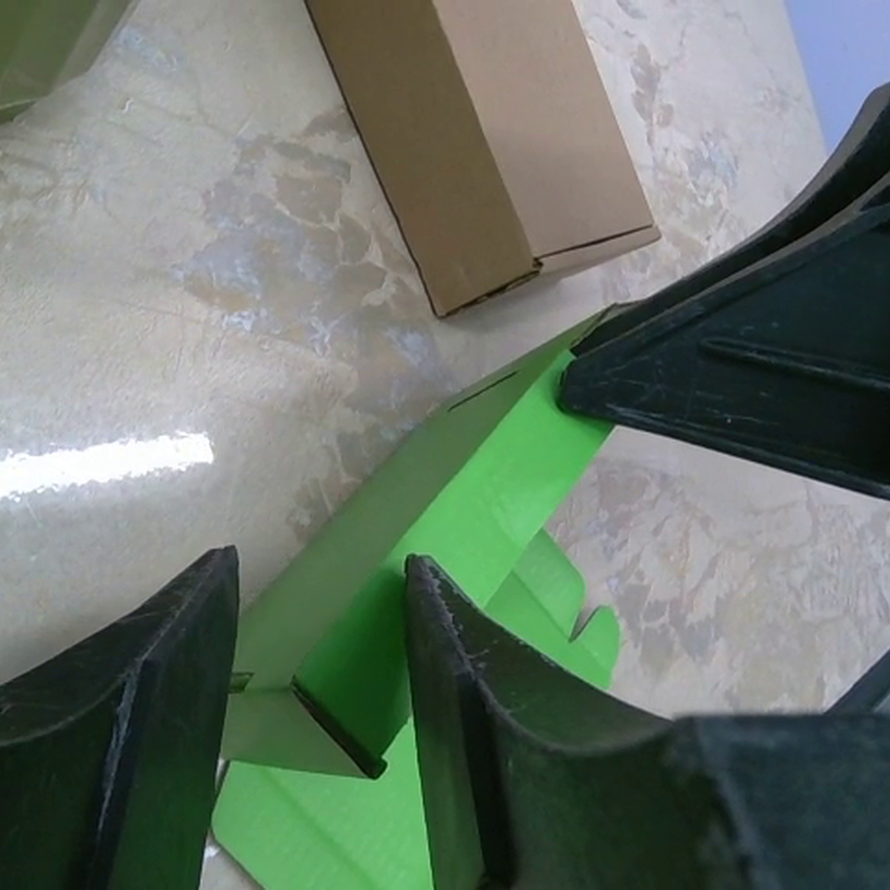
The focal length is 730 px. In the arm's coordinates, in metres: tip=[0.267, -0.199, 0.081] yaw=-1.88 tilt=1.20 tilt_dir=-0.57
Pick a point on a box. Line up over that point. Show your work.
Box: at (479, 101)
Spot straight below the gripper: (187, 594)
Error right in the image: about 0.069 m
Error up in the image: about 0.163 m
Image right, in the arm's axes = (cos(yaw), sin(yaw)) = (cos(-1.88), sin(-1.88)) = (-0.304, -0.953)
Image up, in the arm's axes = (-sin(yaw), cos(yaw)) = (0.953, -0.304)
Move = error right * image right + error up * image up = 0.069 * (-0.304, -0.953) + 0.163 * (0.953, -0.304) = (0.134, -0.115) m
New position = tip + move = (0.267, -0.199) + (0.134, -0.115) = (0.401, -0.314) m
Distance to move = sqrt(0.134^2 + (-0.115)^2) = 0.177 m
Lined up before the move (within 0.02 m)? 0.177 >= 0.02, so no
